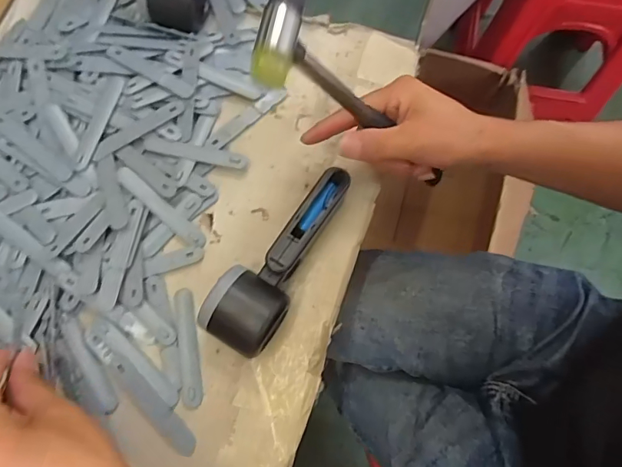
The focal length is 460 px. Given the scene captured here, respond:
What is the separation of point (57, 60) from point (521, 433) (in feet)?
1.837

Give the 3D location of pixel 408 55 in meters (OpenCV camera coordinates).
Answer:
(0.097, -0.177, 0.454)

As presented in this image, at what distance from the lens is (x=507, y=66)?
94.9 cm

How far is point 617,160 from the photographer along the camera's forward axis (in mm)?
379

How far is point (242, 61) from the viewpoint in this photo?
44.5 cm

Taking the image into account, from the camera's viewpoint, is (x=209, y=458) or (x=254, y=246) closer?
(x=209, y=458)

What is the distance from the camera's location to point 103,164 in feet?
1.341

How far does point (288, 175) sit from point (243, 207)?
2.01 inches

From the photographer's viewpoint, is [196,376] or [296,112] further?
[296,112]

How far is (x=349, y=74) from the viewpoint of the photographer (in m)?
0.440

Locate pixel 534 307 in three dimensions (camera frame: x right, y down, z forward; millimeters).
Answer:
(231, 77, 471)

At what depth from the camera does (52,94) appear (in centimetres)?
42.1

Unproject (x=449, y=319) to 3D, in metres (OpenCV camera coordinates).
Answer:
(0.145, 0.089, 0.475)

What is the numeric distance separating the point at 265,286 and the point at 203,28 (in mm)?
268

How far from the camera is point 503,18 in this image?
2.917ft

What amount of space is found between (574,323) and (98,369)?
1.473 feet

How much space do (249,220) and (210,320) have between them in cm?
10.3

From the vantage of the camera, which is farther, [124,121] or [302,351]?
[124,121]

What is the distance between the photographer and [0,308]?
370mm

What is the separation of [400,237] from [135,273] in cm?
79.2

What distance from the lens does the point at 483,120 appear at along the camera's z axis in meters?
0.370
